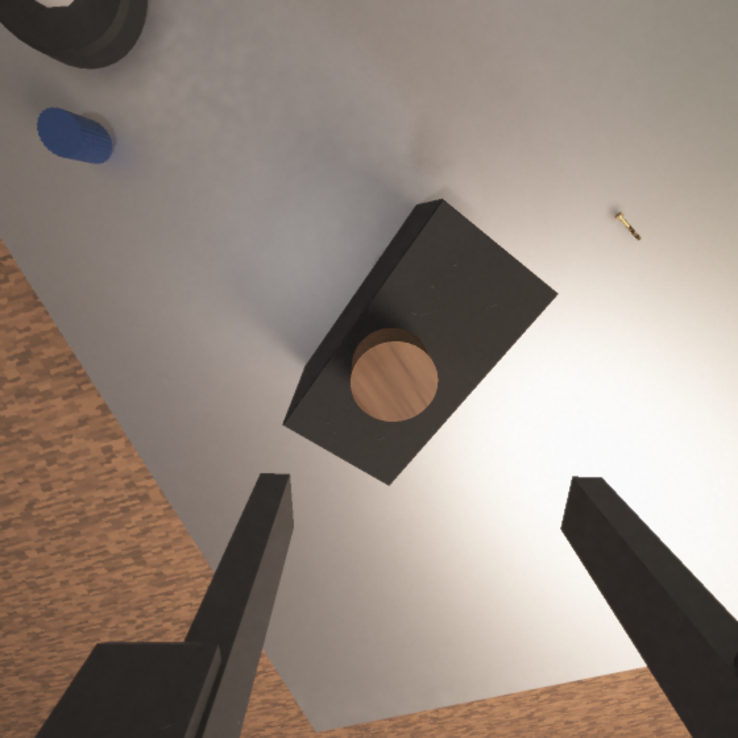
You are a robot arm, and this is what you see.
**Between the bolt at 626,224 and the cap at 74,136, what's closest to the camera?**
cap

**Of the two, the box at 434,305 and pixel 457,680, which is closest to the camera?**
box at 434,305

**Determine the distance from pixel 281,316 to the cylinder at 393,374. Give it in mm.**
146

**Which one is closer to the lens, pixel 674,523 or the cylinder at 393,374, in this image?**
cylinder at 393,374

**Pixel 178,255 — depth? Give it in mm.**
282

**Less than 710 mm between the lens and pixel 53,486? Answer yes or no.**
No

